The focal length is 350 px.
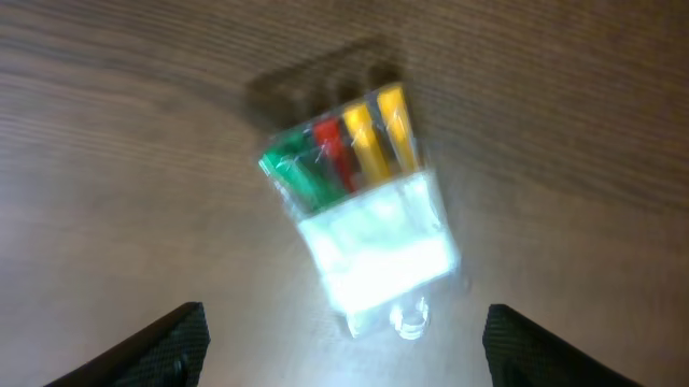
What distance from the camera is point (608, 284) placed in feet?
0.72

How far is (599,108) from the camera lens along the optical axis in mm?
170

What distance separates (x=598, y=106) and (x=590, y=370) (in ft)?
0.51

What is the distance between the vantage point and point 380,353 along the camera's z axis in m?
0.23

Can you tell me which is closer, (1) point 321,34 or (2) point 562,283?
(1) point 321,34

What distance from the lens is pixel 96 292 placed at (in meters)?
0.19

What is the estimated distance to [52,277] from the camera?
0.614 feet

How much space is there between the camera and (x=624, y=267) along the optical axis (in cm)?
21.6

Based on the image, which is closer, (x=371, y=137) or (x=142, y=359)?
(x=142, y=359)

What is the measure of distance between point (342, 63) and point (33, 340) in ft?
0.78

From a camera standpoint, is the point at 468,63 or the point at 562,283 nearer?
the point at 468,63

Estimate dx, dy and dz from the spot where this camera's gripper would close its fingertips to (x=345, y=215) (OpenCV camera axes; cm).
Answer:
(0.2, -2.5, 5.3)

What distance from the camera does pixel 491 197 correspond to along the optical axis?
187 mm

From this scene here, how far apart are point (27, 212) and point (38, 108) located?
0.183 feet

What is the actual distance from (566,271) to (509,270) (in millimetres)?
38

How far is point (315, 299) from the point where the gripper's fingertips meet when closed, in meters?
0.12

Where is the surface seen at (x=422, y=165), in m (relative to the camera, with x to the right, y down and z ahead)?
(0.041, -0.014, 0.175)

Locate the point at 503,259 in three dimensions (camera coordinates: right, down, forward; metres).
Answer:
(0.096, 0.040, 0.206)

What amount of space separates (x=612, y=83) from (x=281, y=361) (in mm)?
243

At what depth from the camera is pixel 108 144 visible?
0.16m

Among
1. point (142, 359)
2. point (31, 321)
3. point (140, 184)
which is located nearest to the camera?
point (142, 359)

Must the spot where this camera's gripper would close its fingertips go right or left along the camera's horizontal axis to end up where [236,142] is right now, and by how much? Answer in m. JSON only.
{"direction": "left", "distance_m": 0.049}

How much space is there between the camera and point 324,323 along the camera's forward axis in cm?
21.7

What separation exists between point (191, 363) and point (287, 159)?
8.0 cm

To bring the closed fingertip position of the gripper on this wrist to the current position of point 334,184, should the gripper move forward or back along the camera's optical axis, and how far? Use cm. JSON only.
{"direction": "forward", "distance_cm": 5.3}

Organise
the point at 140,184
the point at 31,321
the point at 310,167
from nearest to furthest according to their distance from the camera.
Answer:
1. the point at 310,167
2. the point at 140,184
3. the point at 31,321

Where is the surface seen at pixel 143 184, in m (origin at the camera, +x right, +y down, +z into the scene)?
(-0.096, -0.004, 0.168)
